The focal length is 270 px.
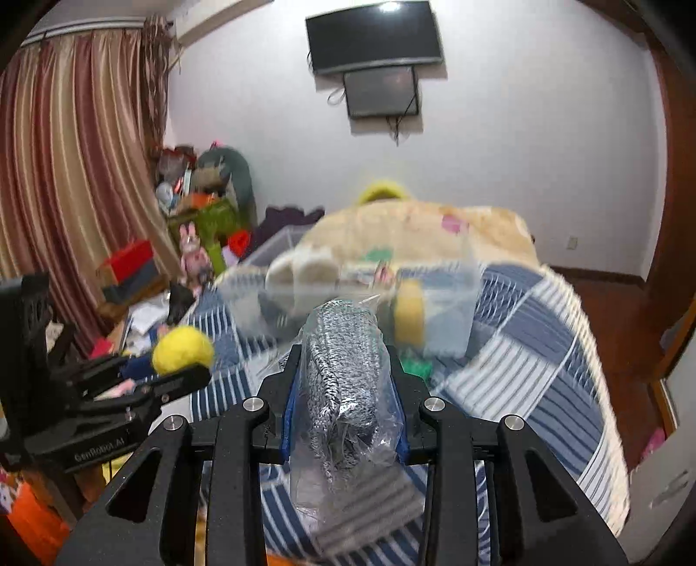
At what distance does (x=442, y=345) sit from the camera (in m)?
0.219

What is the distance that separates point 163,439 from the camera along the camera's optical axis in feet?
0.172

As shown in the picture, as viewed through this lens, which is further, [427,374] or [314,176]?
[314,176]

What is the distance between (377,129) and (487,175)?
677mm

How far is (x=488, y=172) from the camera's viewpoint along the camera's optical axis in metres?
1.246

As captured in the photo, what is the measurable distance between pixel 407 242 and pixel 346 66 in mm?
1176

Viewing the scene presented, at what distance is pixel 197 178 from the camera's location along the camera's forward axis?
1.580 m

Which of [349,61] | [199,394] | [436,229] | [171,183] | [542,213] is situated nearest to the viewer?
[199,394]

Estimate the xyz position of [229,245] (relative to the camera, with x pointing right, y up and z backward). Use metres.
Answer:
(-0.520, 0.205, -1.183)

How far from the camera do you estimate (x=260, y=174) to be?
1.670 metres

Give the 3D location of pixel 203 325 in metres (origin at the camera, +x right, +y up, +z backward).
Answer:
(-0.198, -0.052, -0.354)

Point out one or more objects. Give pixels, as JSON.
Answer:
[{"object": "clear plastic bag", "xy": [343, 379]}]

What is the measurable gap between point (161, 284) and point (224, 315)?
37.77 inches

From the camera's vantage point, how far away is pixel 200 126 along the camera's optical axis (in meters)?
1.555

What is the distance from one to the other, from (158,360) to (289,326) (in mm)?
140

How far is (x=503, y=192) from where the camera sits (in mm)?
1272

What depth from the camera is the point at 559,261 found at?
1.334 meters

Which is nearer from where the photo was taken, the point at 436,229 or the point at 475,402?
the point at 475,402
